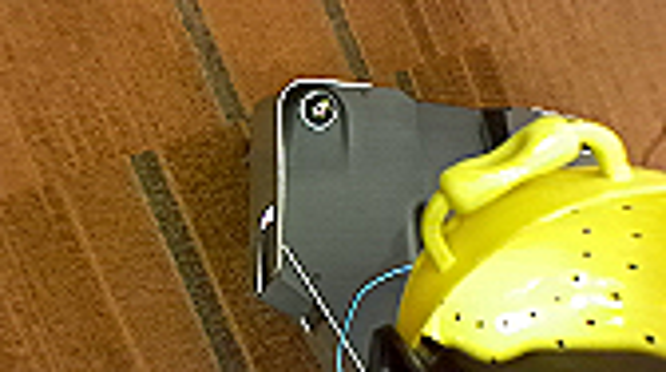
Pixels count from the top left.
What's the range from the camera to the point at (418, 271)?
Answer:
15.0 centimetres
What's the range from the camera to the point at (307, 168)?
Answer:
48.9 centimetres
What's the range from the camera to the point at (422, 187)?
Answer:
55.7 centimetres
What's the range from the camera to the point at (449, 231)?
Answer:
14.2 centimetres
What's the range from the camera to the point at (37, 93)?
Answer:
66.6 centimetres
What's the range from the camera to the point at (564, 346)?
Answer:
14.5 centimetres
